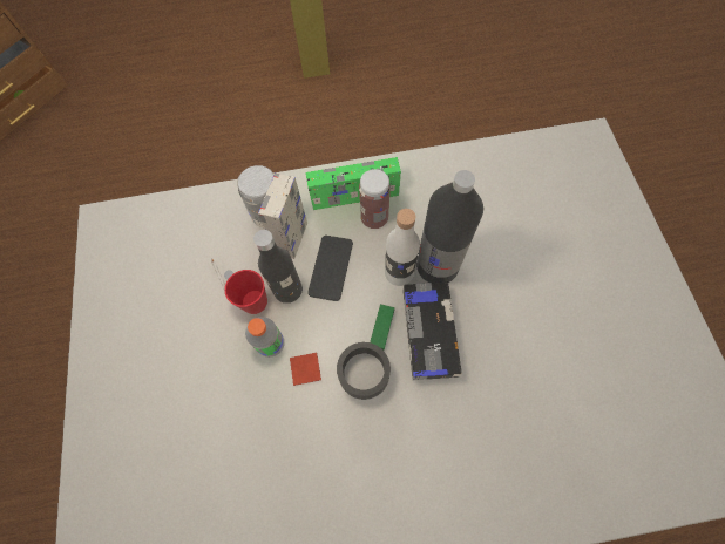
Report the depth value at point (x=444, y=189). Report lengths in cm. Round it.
72 centimetres
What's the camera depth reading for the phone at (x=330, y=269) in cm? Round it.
95 centimetres
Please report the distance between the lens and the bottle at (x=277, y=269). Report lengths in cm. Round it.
79 centimetres
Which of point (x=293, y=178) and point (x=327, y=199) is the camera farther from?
Point (x=327, y=199)
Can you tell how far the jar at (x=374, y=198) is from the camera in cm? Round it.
88 centimetres
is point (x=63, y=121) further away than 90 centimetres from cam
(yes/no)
Yes
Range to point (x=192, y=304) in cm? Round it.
94 centimetres
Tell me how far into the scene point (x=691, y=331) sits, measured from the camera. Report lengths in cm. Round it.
89 centimetres
